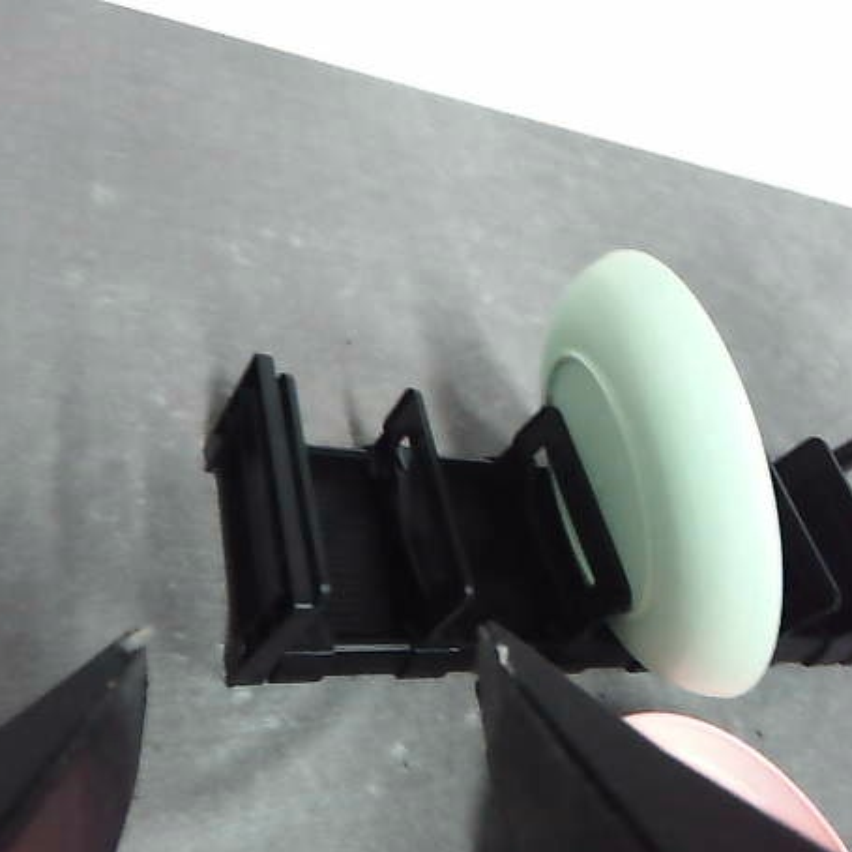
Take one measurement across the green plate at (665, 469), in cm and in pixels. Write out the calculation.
True size ≈ 18.6 cm
Edges: (604, 255), (735, 695)
Size in pixels = √((735 - 604)² + (695 - 255)²) = 459 px
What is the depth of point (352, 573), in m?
0.413
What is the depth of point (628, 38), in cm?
71.3
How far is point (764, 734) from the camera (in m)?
0.460
